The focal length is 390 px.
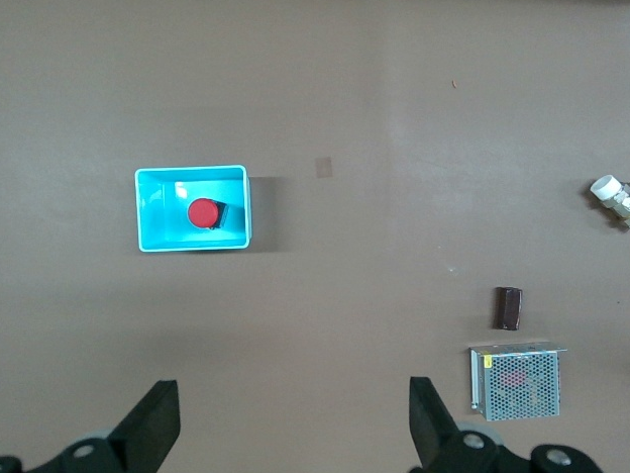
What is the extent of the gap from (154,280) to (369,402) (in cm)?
37.2

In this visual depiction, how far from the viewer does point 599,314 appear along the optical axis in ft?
1.946

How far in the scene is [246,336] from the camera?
587 millimetres

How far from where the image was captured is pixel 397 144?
580 millimetres

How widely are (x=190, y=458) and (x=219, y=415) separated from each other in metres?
0.081

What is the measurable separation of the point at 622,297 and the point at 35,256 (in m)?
0.891

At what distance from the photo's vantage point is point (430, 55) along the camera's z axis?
0.575 metres

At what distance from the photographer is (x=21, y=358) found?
1.917 feet

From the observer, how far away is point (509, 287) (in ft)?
1.936

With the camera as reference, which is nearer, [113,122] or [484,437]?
[484,437]

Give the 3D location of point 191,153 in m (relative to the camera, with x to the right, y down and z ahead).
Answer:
(-0.181, -0.122, 0.577)

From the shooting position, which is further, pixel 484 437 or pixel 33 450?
pixel 33 450

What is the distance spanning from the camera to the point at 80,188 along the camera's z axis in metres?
0.576

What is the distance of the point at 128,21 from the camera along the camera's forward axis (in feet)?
1.864

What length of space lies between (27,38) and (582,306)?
0.914 meters

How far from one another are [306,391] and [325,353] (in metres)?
0.066

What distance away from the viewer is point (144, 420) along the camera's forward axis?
0.397ft

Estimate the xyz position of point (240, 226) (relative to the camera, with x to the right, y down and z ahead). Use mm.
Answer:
(-110, -14, 581)

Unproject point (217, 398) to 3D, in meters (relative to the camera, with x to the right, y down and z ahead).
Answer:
(-0.147, 0.246, 0.590)

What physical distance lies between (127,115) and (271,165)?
22.1cm
